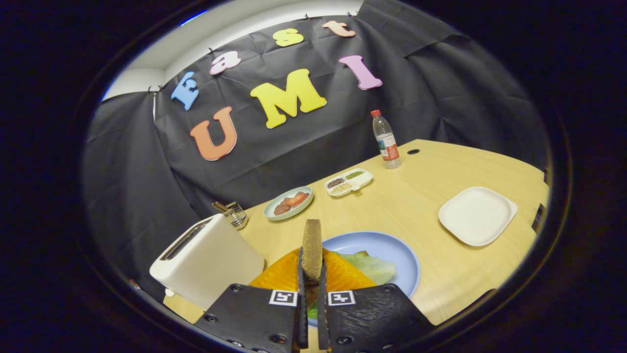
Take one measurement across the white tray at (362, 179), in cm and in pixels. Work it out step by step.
Real span ≈ 18.1 cm
Opposite edges: (326, 190), (371, 173)
Apparent span = sqrt((371 - 326)^2 + (190 - 173)^2) = 48 px
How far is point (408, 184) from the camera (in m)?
0.41
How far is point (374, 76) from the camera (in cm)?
70.8
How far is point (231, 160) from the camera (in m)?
0.81
